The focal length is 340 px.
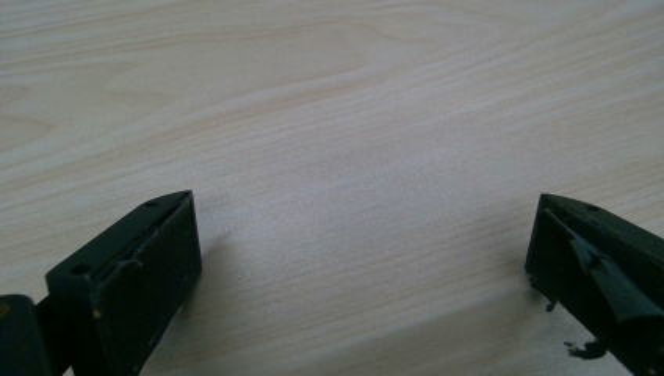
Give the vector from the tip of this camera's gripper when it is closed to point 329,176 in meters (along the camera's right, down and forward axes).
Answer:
(-0.010, -0.011, 0.000)

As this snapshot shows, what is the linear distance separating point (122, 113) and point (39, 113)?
31mm

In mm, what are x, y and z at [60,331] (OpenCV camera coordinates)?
(-45, 24, 56)

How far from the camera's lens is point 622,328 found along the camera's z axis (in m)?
0.06

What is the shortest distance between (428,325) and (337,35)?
0.12 m

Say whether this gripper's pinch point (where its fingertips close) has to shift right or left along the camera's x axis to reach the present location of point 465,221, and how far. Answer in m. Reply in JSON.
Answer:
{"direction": "right", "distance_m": 0.033}

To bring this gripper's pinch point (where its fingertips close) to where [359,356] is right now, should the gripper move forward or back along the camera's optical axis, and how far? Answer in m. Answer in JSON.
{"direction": "back", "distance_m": 0.023}

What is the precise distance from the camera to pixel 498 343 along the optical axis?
92 mm

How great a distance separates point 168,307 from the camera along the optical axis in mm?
74

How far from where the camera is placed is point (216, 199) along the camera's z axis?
0.11m

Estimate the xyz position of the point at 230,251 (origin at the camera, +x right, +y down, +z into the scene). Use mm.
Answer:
(-31, 19, 103)

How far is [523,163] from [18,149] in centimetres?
17.6

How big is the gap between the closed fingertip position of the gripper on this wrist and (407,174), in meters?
0.02

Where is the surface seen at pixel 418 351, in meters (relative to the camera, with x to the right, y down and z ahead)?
(0.023, 0.044, 0.091)

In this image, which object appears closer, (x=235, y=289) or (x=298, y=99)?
(x=235, y=289)

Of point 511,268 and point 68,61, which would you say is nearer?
point 511,268

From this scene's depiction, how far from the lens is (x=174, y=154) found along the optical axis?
118 mm

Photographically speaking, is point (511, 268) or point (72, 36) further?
point (72, 36)

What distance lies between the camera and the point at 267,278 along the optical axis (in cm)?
10.0

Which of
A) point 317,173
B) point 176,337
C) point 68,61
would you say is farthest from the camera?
point 68,61

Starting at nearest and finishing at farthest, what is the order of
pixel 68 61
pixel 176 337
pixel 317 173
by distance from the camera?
pixel 176 337
pixel 317 173
pixel 68 61

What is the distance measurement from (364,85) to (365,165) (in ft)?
0.12

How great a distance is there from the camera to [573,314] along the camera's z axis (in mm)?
73

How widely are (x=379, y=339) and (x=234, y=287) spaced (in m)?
0.04

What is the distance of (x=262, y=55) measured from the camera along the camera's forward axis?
13.7 cm

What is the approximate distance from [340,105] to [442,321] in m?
0.08

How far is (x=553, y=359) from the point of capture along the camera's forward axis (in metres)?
0.09
